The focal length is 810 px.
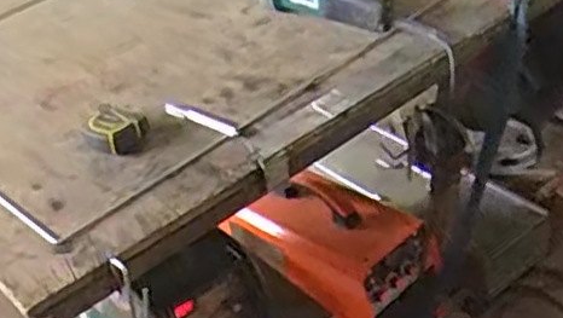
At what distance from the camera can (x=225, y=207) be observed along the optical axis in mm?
1023

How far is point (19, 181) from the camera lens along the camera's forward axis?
1.044m

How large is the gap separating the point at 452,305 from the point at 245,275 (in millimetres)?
760

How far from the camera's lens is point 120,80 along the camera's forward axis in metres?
1.204

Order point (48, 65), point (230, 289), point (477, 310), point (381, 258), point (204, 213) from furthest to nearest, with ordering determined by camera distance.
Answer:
point (477, 310) → point (381, 258) → point (48, 65) → point (230, 289) → point (204, 213)

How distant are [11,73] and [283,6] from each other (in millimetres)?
444

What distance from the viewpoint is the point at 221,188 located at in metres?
1.011

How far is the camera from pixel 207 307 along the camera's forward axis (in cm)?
110.9

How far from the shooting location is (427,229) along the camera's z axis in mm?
1477

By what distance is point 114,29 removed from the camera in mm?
1388

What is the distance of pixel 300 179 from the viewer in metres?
1.566

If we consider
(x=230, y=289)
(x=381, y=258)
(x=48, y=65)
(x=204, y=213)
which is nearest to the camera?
(x=204, y=213)

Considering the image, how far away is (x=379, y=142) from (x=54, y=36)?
0.863 meters

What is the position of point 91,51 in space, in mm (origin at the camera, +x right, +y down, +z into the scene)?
(-313, -176, 1355)

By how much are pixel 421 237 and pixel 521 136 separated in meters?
0.293

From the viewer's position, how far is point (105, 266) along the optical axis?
35.79 inches

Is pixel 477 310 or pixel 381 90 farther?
pixel 477 310

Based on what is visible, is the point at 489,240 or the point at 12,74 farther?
the point at 489,240

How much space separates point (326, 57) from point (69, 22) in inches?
19.17

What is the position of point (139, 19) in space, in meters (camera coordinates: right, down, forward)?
(-0.239, -0.234, 1.389)

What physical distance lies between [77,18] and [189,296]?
0.604m

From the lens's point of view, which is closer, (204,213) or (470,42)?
(204,213)

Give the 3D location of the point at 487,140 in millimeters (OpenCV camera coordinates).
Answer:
(358, -31, 1397)
